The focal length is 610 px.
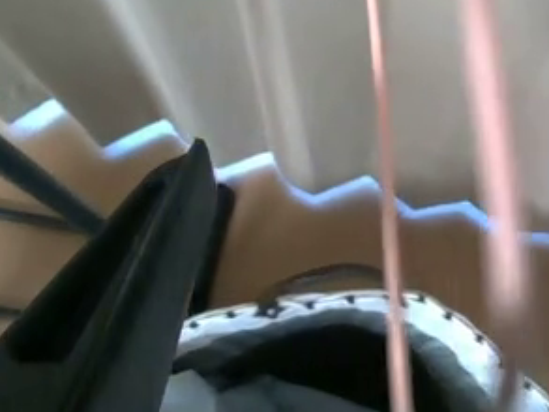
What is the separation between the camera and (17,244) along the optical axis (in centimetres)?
109.2

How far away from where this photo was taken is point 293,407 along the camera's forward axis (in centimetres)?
95.4

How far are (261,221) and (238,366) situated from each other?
26.8 cm

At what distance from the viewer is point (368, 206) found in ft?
3.535

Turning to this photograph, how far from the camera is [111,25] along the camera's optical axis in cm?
80.9

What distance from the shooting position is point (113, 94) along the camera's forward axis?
98.8cm

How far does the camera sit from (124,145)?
3.703ft

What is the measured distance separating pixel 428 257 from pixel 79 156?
0.625 metres

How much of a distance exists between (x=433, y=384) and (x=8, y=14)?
70.8 centimetres

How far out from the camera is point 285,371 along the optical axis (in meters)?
0.960

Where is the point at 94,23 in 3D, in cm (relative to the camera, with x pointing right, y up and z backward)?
(-21.4, 22.4, -79.7)

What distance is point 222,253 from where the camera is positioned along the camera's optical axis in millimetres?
1073

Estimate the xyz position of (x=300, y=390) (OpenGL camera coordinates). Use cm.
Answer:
(4.3, -28.5, -96.4)

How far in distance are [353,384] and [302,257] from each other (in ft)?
0.754

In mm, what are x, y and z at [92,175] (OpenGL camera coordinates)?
(-301, 54, -1119)

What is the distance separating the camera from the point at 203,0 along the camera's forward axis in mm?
665
